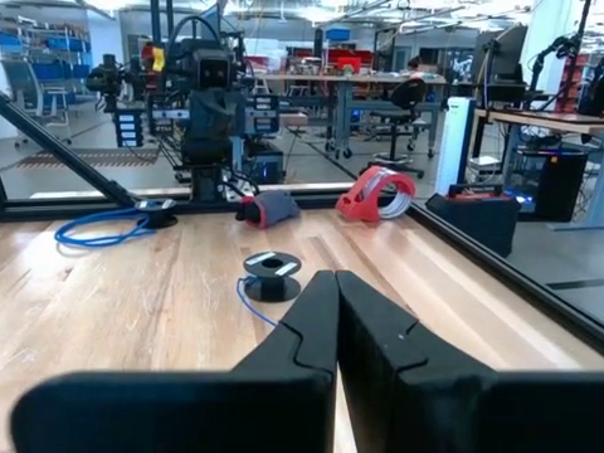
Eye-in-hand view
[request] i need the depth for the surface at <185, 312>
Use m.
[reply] approximately 0.402 m
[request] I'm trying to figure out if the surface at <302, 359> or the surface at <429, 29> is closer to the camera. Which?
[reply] the surface at <302, 359>
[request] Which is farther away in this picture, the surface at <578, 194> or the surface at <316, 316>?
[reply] the surface at <578, 194>
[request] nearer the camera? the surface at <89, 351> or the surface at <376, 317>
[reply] the surface at <376, 317>
